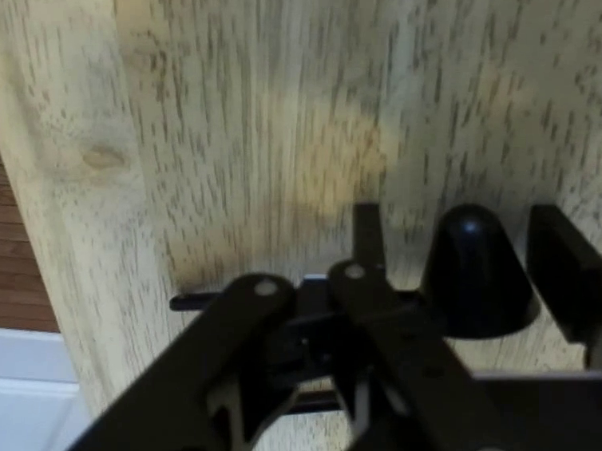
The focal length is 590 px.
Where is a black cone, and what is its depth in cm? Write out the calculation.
Location: (484, 286)
Edge pixels: (441, 218), (499, 337)
Apparent size = sqrt((499 - 441)**2 + (337 - 218)**2) = 132 px
Real size ~ 3.5 cm
Depth = focal length * real size / apparent size = 590 * 3.5 / 132 = 15.6 cm
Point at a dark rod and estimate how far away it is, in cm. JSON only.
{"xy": [314, 403], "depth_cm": 22.3}
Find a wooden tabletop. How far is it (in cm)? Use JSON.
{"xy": [267, 88], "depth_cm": 14.6}
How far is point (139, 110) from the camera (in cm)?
15.1
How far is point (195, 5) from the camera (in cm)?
13.5
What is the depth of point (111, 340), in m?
0.206
